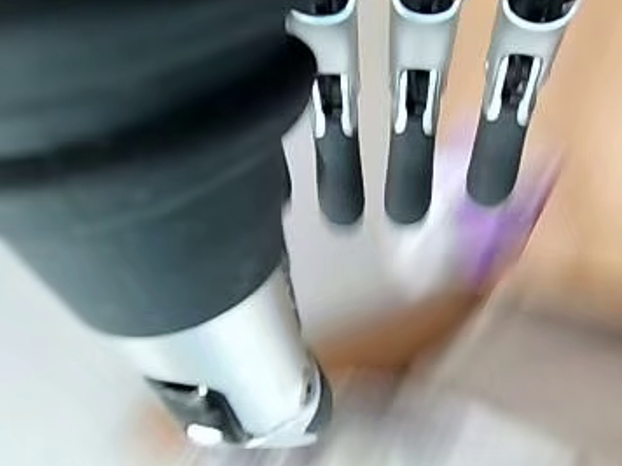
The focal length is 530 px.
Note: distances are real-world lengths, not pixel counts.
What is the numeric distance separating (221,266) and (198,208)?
1.3 centimetres

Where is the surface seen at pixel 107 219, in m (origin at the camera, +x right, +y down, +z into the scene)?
(-0.023, -0.002, 0.063)

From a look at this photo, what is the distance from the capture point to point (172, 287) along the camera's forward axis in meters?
0.077

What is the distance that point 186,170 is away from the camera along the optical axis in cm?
6.0

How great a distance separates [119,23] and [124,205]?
20 mm

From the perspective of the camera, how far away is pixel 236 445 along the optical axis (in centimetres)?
13.2

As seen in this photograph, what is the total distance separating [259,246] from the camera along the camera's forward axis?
0.080 metres

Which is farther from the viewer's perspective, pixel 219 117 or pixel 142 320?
pixel 142 320

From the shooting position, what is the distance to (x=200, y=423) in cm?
12.3

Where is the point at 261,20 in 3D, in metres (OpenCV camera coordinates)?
(-0.005, -0.022, 0.056)

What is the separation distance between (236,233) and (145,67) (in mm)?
26

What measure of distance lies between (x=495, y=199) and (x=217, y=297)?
10.1cm

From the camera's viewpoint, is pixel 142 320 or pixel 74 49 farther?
pixel 142 320

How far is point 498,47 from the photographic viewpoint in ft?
0.387

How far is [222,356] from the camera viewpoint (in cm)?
10.4

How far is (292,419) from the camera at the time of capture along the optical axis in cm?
13.1

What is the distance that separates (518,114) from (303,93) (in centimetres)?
8.7

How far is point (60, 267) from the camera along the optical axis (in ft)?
0.235

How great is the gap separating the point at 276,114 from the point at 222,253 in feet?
0.073

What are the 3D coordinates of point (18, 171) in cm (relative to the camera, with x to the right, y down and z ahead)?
(-3.0, -0.6, 5.9)
